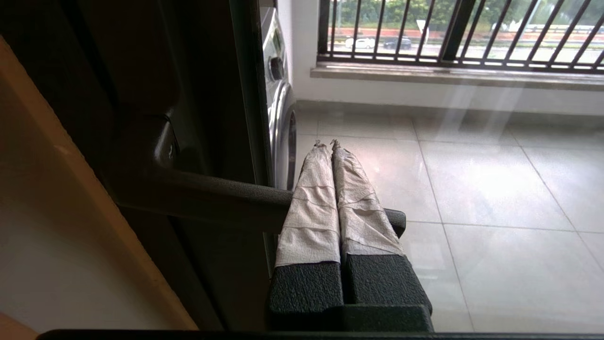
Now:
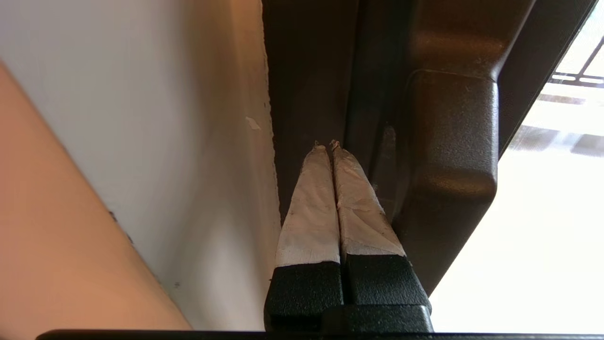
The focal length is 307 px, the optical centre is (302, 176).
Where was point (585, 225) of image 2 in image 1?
[503, 197]
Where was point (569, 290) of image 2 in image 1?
[492, 256]
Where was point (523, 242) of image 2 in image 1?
[454, 219]
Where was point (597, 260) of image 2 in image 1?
[513, 228]
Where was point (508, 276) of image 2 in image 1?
[442, 251]
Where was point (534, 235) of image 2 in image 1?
[463, 212]
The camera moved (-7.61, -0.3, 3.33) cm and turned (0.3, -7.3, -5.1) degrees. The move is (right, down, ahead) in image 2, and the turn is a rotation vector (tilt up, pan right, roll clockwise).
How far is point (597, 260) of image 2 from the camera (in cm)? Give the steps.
In image 1: (513, 228)
Lens distortion: small
With the camera's turn undone = (513, 228) rotated by (-0.3, 7.3, 5.1) degrees = (570, 258)
Disparity in x = 570 - 597 = -27 px
Pixels from centre = 570 - 302 = 268 px
Depth = (focal length * move right - pixels from centre * move ahead) / disparity = (307 * (-7.61) - 268 * 3.33) / (-27) = (-2336.27 - 892.44) / (-27) = -3228.71 / (-27) = 119.6 cm
